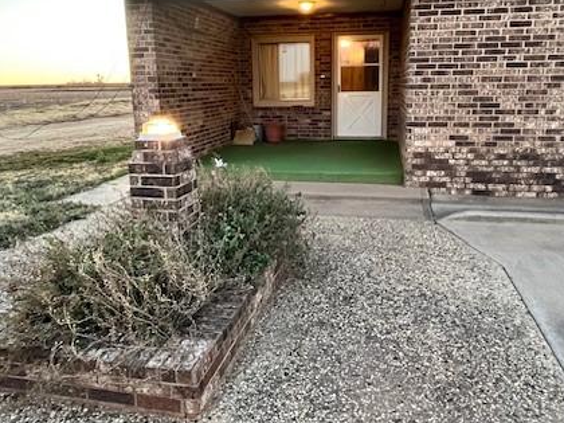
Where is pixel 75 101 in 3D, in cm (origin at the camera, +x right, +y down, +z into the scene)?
(-1295, -696, 2964)

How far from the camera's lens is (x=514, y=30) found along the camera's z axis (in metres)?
5.23

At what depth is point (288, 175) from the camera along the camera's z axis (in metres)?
6.68

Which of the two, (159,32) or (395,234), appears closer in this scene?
(395,234)

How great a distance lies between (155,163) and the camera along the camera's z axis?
263cm

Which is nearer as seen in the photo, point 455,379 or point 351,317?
point 455,379

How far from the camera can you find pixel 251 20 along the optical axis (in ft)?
30.5

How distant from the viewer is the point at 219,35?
8485 millimetres

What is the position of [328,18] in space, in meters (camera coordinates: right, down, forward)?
(0.91, -3.80, 9.00)

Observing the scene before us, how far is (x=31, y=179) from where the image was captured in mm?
7275

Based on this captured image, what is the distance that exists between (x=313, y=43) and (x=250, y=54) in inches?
52.3

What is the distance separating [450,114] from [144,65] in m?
4.13

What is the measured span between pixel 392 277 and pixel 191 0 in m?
4.84

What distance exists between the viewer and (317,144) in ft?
29.6

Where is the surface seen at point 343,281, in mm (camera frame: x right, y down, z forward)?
(454, 513, 3476)

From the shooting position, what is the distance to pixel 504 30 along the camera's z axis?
5.25 m

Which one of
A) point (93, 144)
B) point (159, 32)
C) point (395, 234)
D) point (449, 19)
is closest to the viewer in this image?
point (395, 234)

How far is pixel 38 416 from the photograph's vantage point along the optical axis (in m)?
2.11

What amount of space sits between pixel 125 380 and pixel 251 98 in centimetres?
824

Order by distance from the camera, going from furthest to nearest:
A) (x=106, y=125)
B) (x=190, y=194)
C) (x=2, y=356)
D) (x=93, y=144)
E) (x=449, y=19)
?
1. (x=106, y=125)
2. (x=93, y=144)
3. (x=449, y=19)
4. (x=190, y=194)
5. (x=2, y=356)

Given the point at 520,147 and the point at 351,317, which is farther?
the point at 520,147

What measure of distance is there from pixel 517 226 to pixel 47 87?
148 feet

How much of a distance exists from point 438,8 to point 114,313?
495 centimetres
